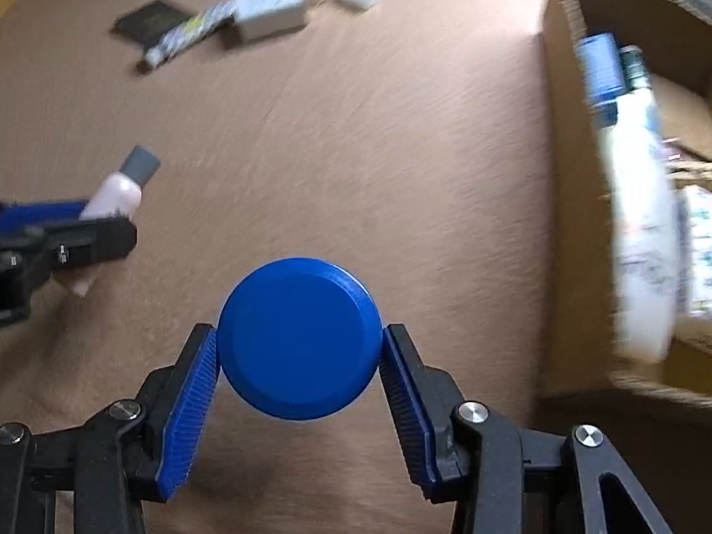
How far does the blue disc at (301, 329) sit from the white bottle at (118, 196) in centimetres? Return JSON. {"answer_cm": 10.4}
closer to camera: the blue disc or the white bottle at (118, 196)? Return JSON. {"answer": "blue disc"}
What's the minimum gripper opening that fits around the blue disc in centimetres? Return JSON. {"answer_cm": 4.7}
